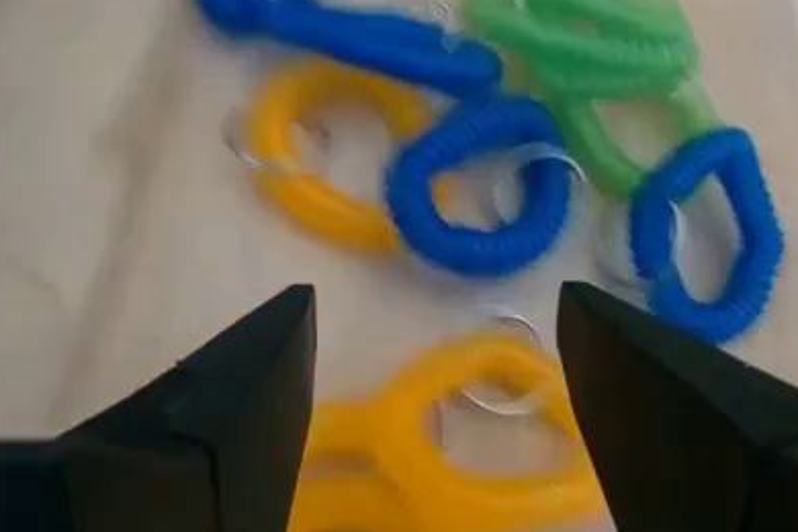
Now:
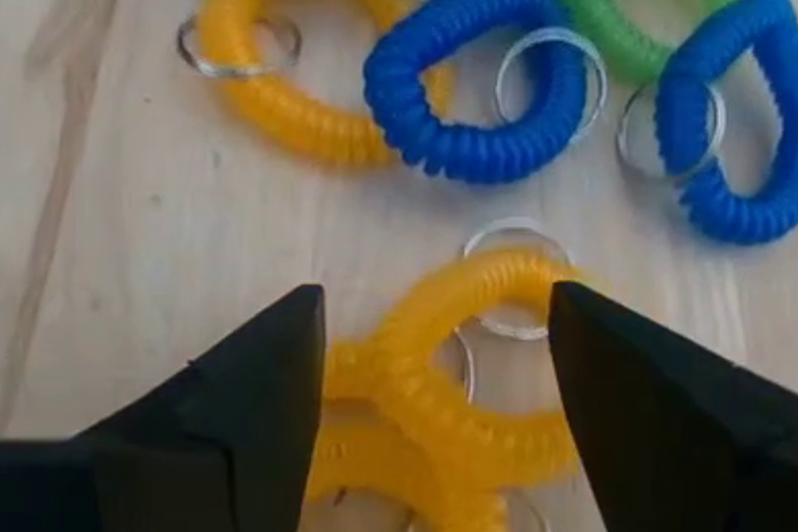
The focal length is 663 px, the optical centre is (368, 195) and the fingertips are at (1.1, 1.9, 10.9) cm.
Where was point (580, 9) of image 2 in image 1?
[570, 128]
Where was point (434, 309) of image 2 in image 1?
[428, 379]
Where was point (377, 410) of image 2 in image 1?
[371, 463]
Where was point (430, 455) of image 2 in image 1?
[416, 507]
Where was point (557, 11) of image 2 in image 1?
[551, 131]
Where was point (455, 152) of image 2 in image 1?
[456, 247]
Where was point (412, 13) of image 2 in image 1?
[427, 126]
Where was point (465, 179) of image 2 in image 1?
[462, 271]
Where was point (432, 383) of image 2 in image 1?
[422, 442]
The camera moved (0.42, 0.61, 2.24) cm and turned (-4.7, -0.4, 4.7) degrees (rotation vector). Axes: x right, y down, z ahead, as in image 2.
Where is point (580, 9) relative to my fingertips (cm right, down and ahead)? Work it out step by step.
Match in image 1: (570, 128)
Lens distortion: small
Corrected for the turn = (570, 128) rotated by (4.7, 0.4, -4.7) degrees = (569, 55)
Disparity in y = 55 - 9 = 46 px
Pixels from centre = 55 - 195 = -140 px
Depth = (focal length · move down - pixels from centre · move ahead) / disparity = (663 · 0.61 - (-140) · 2.24) / 46 = (404.43 - (-313.6)) / 46 = 718.03 / 46 = 15.6 cm
Right of the camera = (x - centre x) · depth / focal length = (580 - 368) · 15.6 / 663 = 5.0 cm
Down from the camera = (y - centre y) · depth / focal length = (9 - 195) · 15.6 / 663 = -4.4 cm
Offset = (right, down, depth) - fingertips = (5.0, -4.4, 15.6) - (1.1, 1.9, 10.9) = (3.9, -6.3, 4.7) cm
If I closed now, would that point be between the fingertips? no
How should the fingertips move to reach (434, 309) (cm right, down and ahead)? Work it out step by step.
Match in image 1: (428, 379)
Lens distortion: small
Corrected for the turn = (428, 379) rotated by (4.7, 0.4, -4.7) degrees = (444, 316)
Disparity in x = 444 - 434 = 10 px
Pixels from centre = 444 - 368 = 76 px
Depth = (focal length · move right - pixels from centre · move ahead) / disparity = (663 · 0.42 - 76 · 2.24) / 10 = (278.46 - 170.24) / 10 = 108.22 / 10 = 10.8 cm
Right of the camera = (x - centre x) · depth / focal length = (434 - 368) · 10.8 / 663 = 1.1 cm
Down from the camera = (y - centre y) · depth / focal length = (309 - 195) · 10.8 / 663 = 1.9 cm
Offset = (right, down, depth) - fingertips = (1.1, 1.9, 10.8) - (1.1, 1.9, 10.9) = (0.0, 0.0, -0.1) cm
If I closed now, would that point be between the fingertips? yes
